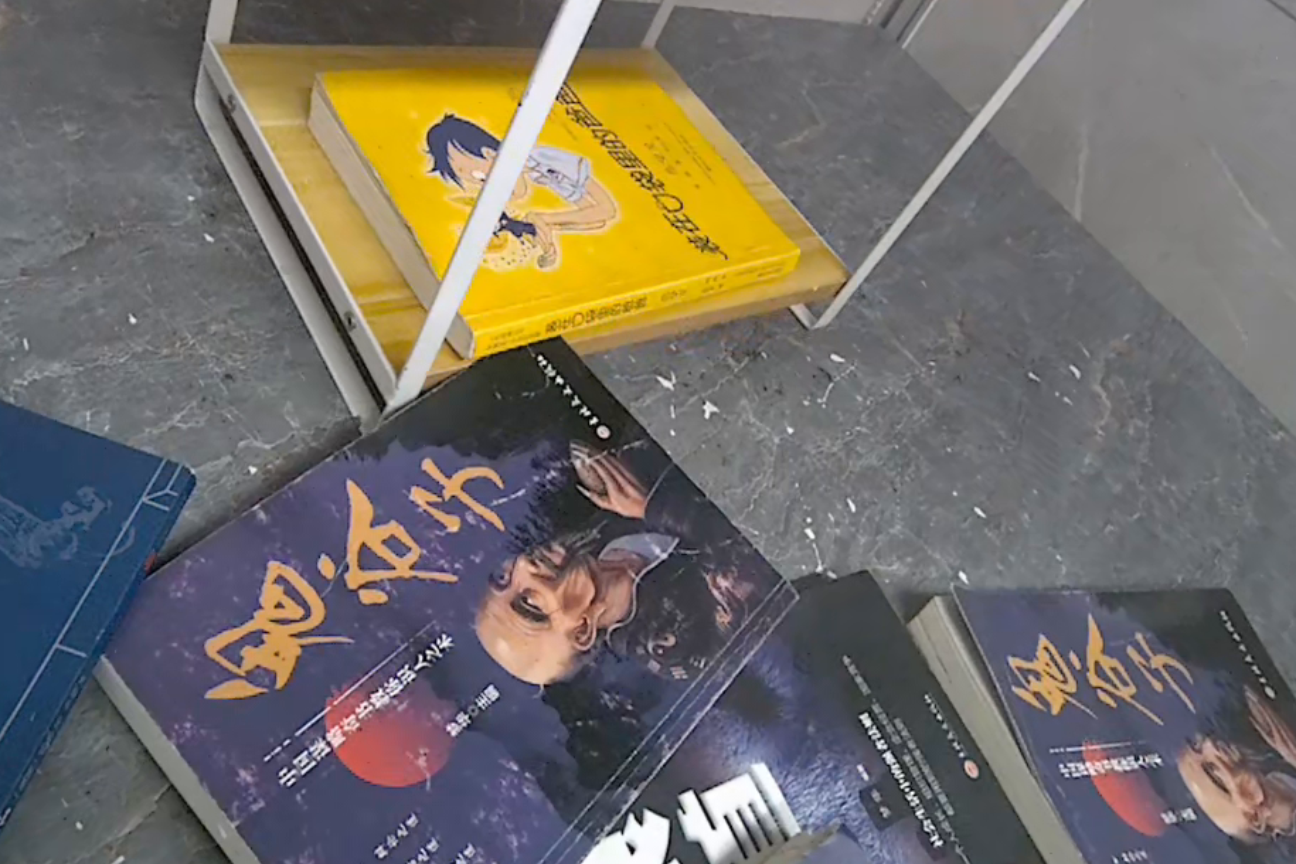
Question: With image rows numbered from the top starting at zero, is the row number of the yellow book located at (635, 230) smaller than that of the dark book located at (418, 666)?
Answer: yes

Question: Cutting the photo along a vertical line between the yellow book located at (635, 230) and the dark book located at (418, 666), which half, right or left, would the dark book located at (418, 666) end up in?
Answer: left

Question: With y growing downward, would a filter keeping objects whose y is greater than the y of the dark book located at (418, 666) keep the yellow book located at (635, 230)?
Answer: no

Question: If the camera faces along -z, as in OpenGL, which would have the larger z coordinate, the yellow book located at (635, 230) or the dark book located at (418, 666)?
Answer: the dark book

Question: To bring the yellow book located at (635, 230) horizontally closer to the dark book located at (418, 666), is moving it leftward in the image the wrong way?
Answer: no

